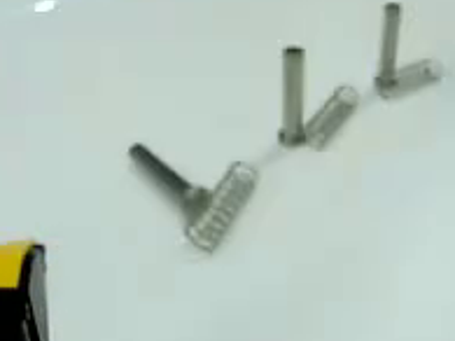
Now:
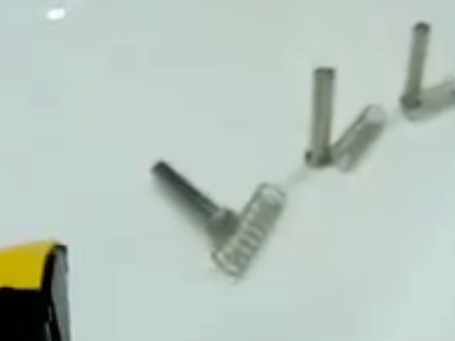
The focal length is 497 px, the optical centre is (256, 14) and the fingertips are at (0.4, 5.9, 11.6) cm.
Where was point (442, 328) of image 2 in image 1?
[444, 319]
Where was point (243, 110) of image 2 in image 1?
[218, 93]
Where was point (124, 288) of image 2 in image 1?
[102, 269]
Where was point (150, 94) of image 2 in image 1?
[128, 81]
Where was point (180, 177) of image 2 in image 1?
[155, 158]
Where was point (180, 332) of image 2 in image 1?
[157, 310]
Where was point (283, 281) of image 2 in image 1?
[260, 257]
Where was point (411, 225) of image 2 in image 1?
[391, 203]
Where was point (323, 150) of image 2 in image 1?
[295, 129]
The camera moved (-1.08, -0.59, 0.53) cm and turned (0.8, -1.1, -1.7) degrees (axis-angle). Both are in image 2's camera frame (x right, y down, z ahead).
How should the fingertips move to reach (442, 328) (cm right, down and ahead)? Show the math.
Match in image 1: (444, 319)
Lens distortion: too large to triangulate
Estimated depth ≈ 16.3 cm
Right of the camera ≈ 7.6 cm
Down from the camera ≈ 12.8 cm
Offset = (right, down, depth) - fingertips = (7.6, 12.8, 16.3) - (0.4, 5.9, 11.6) = (7.2, 6.9, 4.7) cm
Between the fingers? no
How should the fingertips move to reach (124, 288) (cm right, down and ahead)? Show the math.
Match in image 1: (102, 269)
Lens distortion: too large to triangulate
Estimated depth ≈ 18.5 cm
Right of the camera ≈ -5.7 cm
Down from the camera ≈ 11.8 cm
Offset = (right, down, depth) - fingertips = (-5.7, 11.8, 18.5) - (0.4, 5.9, 11.6) = (-6.1, 5.9, 6.9) cm
Between the fingers? no
